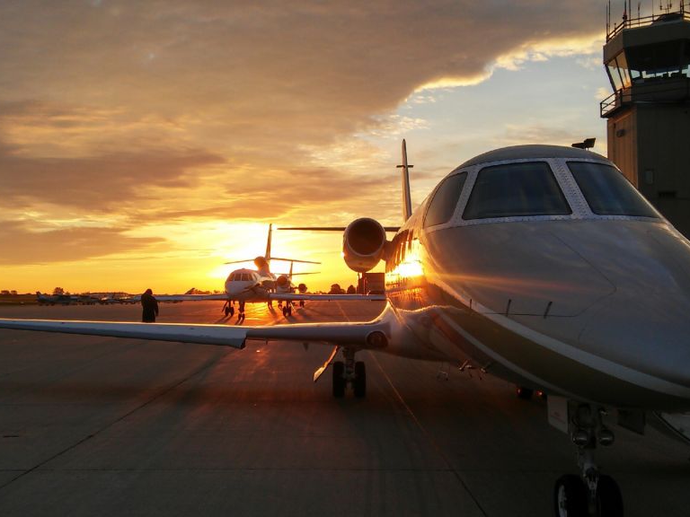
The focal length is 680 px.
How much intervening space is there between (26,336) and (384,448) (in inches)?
885

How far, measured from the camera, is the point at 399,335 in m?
8.43

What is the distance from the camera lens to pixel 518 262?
4.67m

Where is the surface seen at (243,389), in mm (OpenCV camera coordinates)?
(-1693, 2203, 11234)

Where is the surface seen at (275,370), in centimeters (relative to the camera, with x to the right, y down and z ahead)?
(-148, 238, 1430)

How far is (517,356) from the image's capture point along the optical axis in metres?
4.43

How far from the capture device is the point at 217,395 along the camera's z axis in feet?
34.6

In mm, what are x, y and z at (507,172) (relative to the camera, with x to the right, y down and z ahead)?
(1388, -736, 5894)

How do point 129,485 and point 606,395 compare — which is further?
point 129,485

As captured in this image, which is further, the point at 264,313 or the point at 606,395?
the point at 264,313

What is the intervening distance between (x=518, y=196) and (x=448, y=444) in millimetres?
3050

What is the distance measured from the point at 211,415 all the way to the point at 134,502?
3.71 m

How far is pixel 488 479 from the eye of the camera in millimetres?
5916

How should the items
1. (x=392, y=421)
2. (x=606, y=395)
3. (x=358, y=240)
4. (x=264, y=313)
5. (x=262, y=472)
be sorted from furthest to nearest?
(x=264, y=313), (x=358, y=240), (x=392, y=421), (x=262, y=472), (x=606, y=395)

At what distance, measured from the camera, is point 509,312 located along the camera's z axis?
444 centimetres

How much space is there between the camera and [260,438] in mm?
7400

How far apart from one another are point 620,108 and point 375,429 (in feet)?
84.2

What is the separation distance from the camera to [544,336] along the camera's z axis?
4.14 m

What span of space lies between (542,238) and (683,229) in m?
27.0

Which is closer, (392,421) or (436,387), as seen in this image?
(392,421)

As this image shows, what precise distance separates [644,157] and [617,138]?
216cm

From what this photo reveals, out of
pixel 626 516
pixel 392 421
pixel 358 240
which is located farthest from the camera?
pixel 358 240

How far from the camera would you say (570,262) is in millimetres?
4378
